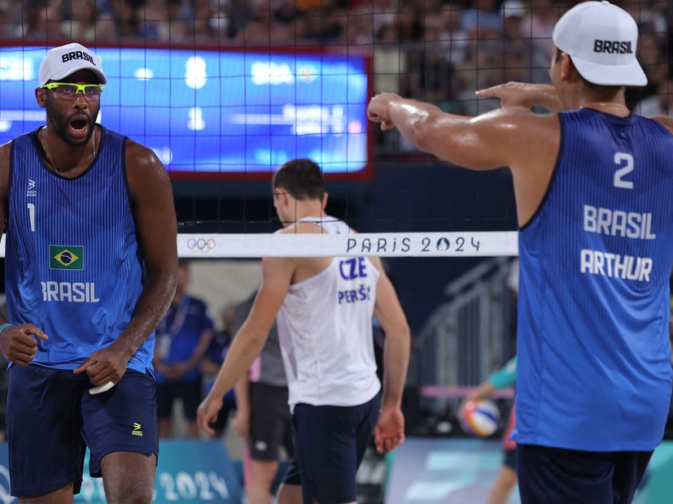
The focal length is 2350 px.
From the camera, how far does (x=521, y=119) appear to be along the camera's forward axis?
21.9 feet

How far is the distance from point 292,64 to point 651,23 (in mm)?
4622

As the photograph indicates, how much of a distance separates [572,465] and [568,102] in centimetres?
112

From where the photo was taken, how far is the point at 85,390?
873 cm

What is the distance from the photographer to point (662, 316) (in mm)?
6981

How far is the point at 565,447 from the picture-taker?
6646mm

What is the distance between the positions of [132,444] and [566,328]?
225 centimetres

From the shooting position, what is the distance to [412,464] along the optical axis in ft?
56.1

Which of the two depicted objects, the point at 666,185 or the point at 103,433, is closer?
the point at 666,185

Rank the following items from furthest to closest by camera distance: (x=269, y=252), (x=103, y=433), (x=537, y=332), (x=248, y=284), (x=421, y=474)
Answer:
(x=248, y=284) > (x=421, y=474) > (x=269, y=252) > (x=103, y=433) > (x=537, y=332)

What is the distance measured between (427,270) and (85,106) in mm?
15255

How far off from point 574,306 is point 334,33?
58.5 feet

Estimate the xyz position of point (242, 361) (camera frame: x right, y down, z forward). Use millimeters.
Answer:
(-468, 543, 11668)

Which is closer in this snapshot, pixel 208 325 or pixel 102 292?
pixel 102 292

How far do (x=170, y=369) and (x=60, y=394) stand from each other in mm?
12775

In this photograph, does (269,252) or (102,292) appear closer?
(102,292)

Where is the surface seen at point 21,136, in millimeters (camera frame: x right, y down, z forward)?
(-1195, -437, 8921)

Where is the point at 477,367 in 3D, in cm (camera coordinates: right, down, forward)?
(125, 103, 2084)

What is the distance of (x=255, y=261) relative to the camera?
1032 inches

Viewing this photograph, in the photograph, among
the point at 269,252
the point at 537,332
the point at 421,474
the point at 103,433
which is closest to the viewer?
the point at 537,332

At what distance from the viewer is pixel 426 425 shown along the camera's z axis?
57.0 feet

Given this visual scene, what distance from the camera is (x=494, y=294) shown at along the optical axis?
21293 mm

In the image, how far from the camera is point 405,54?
73.7ft
